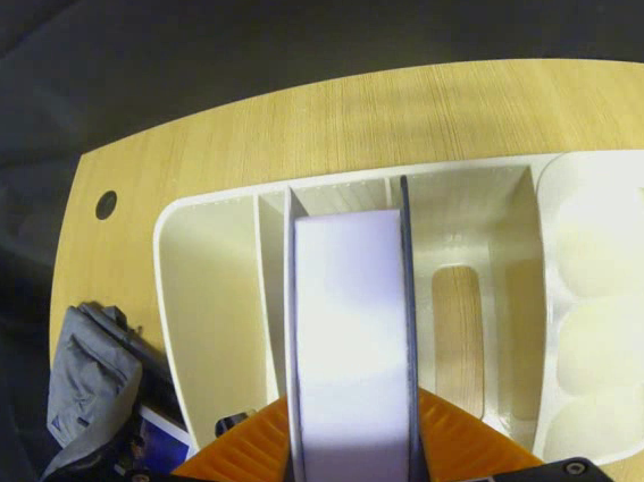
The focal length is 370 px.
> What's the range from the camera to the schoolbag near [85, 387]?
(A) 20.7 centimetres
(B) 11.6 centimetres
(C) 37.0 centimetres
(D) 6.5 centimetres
C
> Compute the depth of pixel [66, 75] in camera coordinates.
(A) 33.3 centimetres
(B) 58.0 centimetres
A
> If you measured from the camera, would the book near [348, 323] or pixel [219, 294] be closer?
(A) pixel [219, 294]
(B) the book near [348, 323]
B
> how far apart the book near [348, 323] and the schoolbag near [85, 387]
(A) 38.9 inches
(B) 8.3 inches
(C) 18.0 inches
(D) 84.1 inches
C
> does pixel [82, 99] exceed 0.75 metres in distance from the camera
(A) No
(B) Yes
A
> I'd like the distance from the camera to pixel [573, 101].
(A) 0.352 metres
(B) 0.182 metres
A
